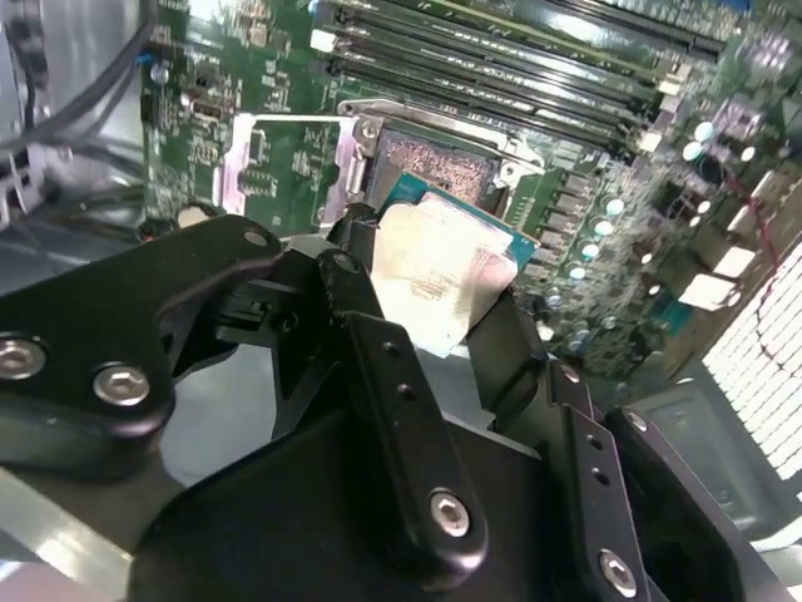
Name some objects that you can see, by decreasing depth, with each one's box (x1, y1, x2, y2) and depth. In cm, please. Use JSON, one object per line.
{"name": "black cable", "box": [55, 218, 142, 245], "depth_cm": 29.4}
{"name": "black cable", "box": [36, 186, 145, 221], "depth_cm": 27.4}
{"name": "black cable", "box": [71, 143, 144, 179], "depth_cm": 27.0}
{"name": "black cable", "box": [6, 28, 36, 132], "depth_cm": 24.9}
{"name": "thin red wire", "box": [726, 173, 799, 378], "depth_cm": 23.7}
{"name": "green motherboard", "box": [142, 0, 802, 378], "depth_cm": 23.1}
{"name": "black cable", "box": [0, 0, 158, 154], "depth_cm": 19.7}

